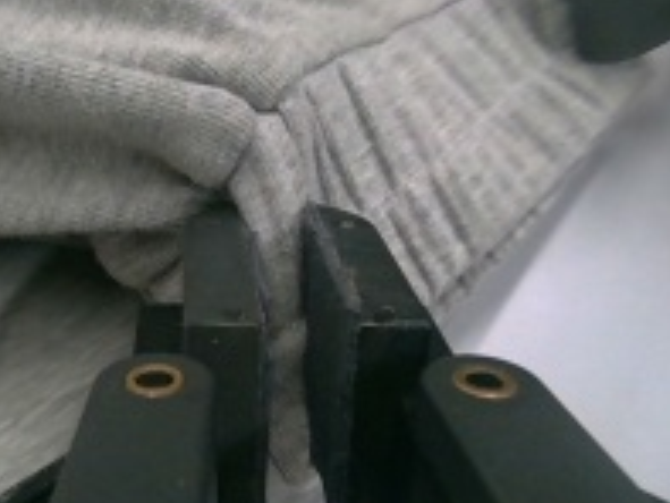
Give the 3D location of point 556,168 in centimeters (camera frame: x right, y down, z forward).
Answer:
(5.2, -2.0, 19.2)

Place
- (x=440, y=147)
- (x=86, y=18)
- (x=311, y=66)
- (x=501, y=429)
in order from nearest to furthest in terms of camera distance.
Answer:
(x=501, y=429), (x=86, y=18), (x=311, y=66), (x=440, y=147)

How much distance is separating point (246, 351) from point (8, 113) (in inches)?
2.05

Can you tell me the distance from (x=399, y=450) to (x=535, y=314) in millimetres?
99

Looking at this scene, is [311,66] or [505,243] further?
[505,243]

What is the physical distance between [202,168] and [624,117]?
0.162 metres

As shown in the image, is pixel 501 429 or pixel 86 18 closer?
pixel 501 429

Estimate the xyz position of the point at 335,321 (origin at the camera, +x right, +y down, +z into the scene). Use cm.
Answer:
(0.0, 0.8, 8.9)

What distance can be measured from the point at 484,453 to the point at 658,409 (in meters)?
0.122

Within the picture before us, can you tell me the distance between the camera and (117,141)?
4.04 inches

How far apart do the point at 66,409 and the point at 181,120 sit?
47 millimetres

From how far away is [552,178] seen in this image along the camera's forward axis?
19.0 cm

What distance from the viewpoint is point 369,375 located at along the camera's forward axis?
0.082m

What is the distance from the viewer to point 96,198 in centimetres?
10.5

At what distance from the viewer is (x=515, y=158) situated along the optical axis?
18.8cm

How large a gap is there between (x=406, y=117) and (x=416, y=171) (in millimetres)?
14

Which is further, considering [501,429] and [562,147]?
[562,147]

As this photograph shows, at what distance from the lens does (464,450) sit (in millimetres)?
67

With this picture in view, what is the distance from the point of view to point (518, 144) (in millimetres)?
191

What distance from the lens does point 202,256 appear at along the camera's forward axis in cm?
9.3

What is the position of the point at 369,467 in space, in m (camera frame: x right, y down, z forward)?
(0.003, 0.024, 0.084)

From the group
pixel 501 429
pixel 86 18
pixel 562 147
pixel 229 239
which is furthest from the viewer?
pixel 562 147

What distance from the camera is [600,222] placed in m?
0.200
